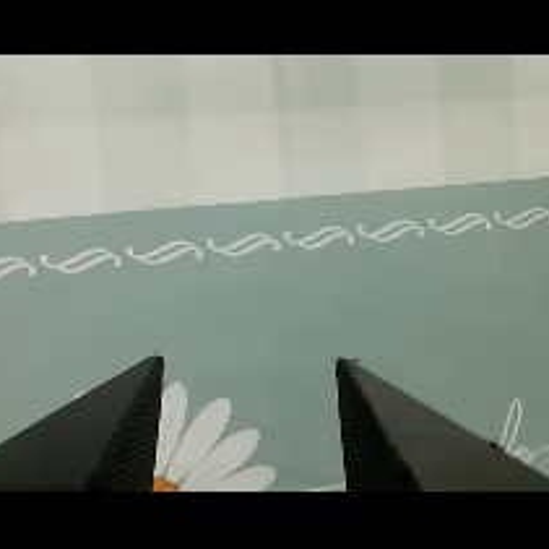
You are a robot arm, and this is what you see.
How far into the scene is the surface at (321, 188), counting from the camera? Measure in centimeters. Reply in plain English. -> Along the camera's viewing axis, the surface at (321, 188) is 28.3cm out.
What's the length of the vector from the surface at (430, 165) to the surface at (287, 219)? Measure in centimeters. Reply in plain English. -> Between the surface at (430, 165) and the surface at (287, 219), the distance is 7.4cm.
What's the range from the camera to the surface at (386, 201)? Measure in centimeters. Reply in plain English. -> Measured from the camera, the surface at (386, 201) is 29.1cm away.
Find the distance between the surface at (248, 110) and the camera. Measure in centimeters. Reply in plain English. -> The camera depth at the surface at (248, 110) is 27.4cm.
